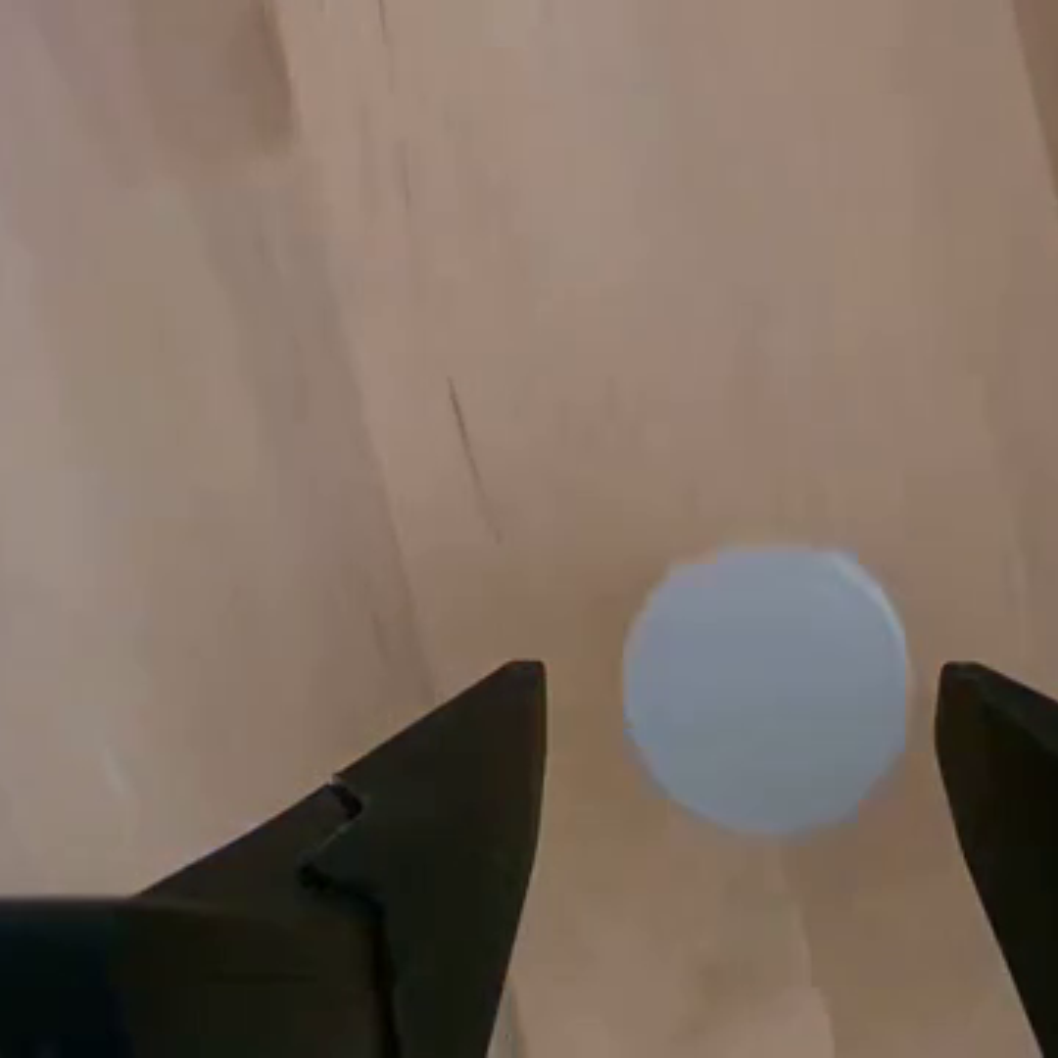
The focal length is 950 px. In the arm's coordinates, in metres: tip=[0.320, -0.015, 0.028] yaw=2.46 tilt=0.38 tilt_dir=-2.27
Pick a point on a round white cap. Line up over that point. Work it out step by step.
Round white cap: pixel (765, 692)
Where the gripper would land: (755, 694)
Error right in the picture ≈ -0.001 m
Error up in the picture ≈ 0.003 m
Picture right, in the arm's axes = (cos(yaw), sin(yaw)) = (cos(2.46), sin(2.46)) = (-0.777, 0.630)
Picture up, in the arm's axes = (-sin(yaw), cos(yaw)) = (-0.630, -0.777)
Move = error right × picture right + error up × picture up = -0.001 × (-0.777, 0.630) + 0.003 × (-0.630, -0.777) = (-0.001, -0.003) m
Target = tip + move = (0.320, -0.015) + (-0.001, -0.003) = (0.319, -0.018) m
Distance to move = √((-0.001)² + (-0.003)²) = 0.003 m
Already lined up (within 0.02 m)? 0.003 < 0.02, so yes
